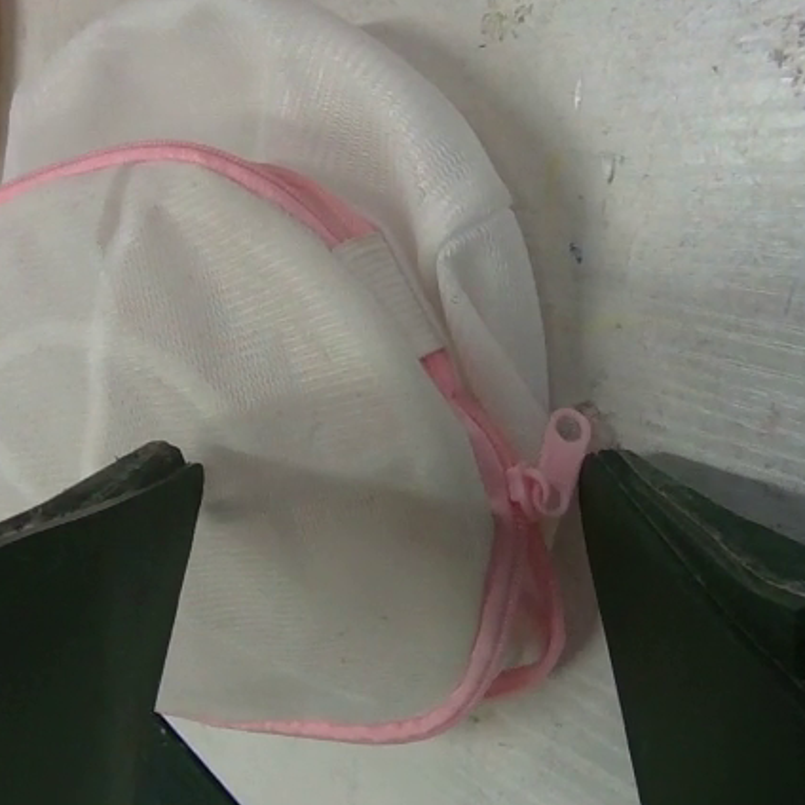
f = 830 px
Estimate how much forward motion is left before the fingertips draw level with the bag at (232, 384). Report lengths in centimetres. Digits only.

0.8

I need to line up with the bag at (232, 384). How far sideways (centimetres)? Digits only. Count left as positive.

2.7

